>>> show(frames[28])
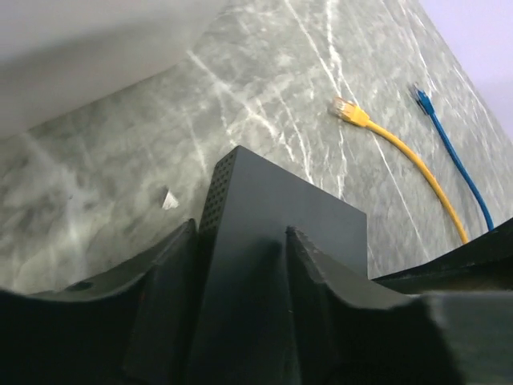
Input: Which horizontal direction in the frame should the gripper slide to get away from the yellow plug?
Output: left
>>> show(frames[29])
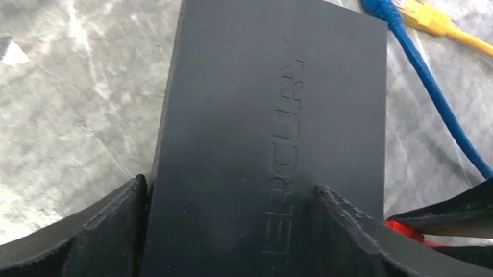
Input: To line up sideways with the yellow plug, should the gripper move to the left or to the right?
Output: right
